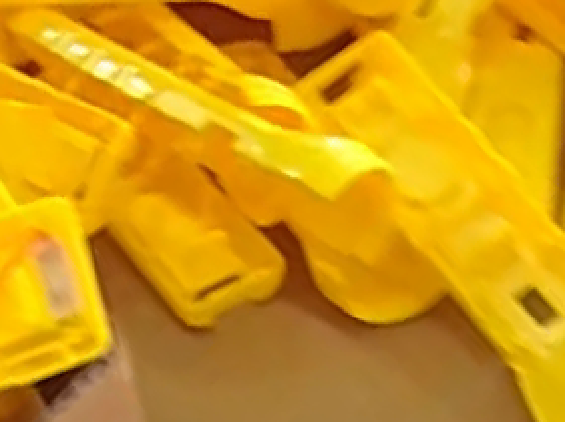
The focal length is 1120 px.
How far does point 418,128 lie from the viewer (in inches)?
15.52

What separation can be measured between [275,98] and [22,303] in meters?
0.139

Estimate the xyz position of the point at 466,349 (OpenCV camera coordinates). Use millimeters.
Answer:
(63, 47, 382)

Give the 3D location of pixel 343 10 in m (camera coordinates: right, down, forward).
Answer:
(0.025, -0.083, 0.469)

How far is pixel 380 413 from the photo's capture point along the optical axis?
36.4 centimetres

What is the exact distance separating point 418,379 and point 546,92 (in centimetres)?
14.3

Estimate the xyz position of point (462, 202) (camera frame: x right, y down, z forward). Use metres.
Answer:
(0.062, -0.003, 0.385)

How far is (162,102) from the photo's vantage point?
1.258ft

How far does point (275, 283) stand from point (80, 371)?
0.125 m

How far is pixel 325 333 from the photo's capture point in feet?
1.276

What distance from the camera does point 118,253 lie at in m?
0.395

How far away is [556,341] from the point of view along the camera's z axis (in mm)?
360

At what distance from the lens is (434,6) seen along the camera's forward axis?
17.09 inches

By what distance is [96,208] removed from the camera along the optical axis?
0.374 metres

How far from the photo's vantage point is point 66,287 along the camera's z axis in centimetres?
29.6

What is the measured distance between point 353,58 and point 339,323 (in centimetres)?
9.7
